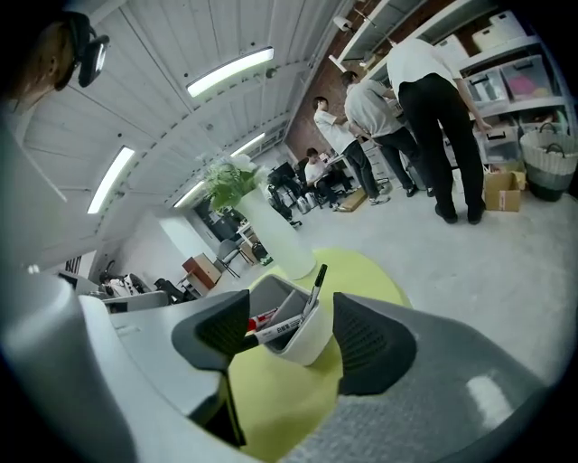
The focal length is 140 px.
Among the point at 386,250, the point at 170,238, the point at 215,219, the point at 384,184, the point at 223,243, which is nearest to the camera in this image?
the point at 386,250

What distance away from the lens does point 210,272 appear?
3.340 meters

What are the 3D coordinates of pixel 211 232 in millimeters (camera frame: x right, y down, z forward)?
(-2883, 130, 4573)

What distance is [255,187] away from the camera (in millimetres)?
295

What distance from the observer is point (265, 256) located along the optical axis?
7.330 ft

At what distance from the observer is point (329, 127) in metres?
1.456

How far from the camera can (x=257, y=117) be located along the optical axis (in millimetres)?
2955

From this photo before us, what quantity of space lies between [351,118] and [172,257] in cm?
462.4

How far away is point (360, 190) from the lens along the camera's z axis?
7.134ft

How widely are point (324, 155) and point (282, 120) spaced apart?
1808 millimetres

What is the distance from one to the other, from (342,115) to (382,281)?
10.844 feet

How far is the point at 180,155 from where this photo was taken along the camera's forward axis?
7.426 feet

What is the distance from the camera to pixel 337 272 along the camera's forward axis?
0.253m

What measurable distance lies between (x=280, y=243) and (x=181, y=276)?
4.186 metres

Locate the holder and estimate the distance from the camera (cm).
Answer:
[312, 342], 14.1 cm

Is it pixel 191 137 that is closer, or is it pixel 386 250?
pixel 386 250

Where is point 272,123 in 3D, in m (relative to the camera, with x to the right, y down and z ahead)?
(-0.573, -3.288, 3.595)

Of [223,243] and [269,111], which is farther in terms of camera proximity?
[269,111]
